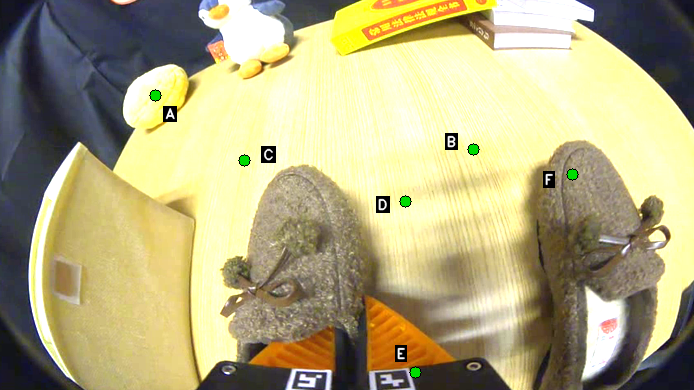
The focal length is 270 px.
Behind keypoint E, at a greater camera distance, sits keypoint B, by 15.7 centimeters.
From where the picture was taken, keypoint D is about 21.9 centimeters away.
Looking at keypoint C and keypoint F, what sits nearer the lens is keypoint F.
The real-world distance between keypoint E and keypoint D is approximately 16.6 centimeters.
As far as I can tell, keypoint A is 40.5 centimeters from the camera.
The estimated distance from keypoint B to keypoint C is 25.4 centimeters.
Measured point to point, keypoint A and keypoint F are 63.7 centimeters apart.
